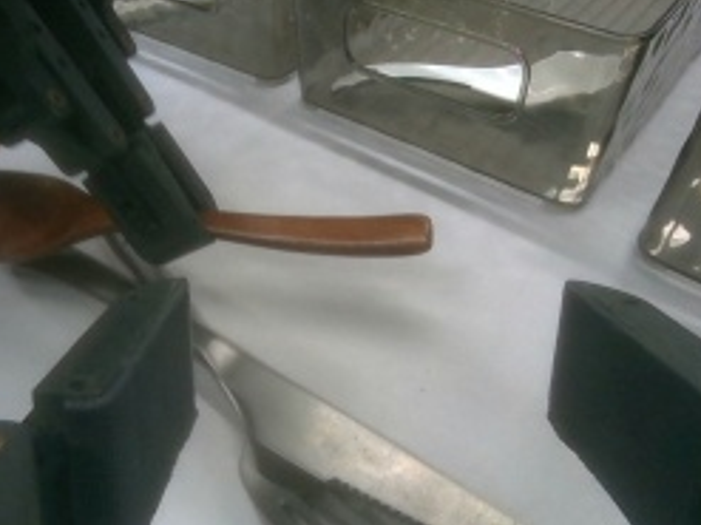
Pick the nearer of the steel serrated knife near (x=384, y=466) and the spot at (x=330, y=80).
The steel serrated knife near (x=384, y=466).
What is the distance between the camera and the brown wooden spoon near (x=75, y=219)?
8.1 inches.
Tell me if the spot at (x=466, y=387) is farther away than the spot at (x=245, y=32). Reply YES or NO.
NO.
Is the gap between the camera and the spot at (x=410, y=395) smaller than 4 inches? Reply YES or NO.
NO.
